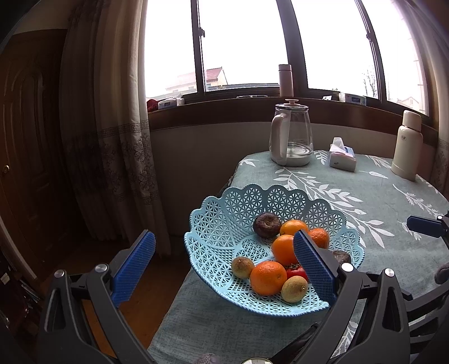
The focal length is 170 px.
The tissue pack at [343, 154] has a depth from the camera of 44.3 cm.
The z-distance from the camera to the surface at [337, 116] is 62.4 cm.
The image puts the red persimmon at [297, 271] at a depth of 15.8 cm.
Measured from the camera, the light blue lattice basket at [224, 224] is 24.7 cm away.
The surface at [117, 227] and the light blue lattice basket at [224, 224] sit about 131.3 cm from each other.
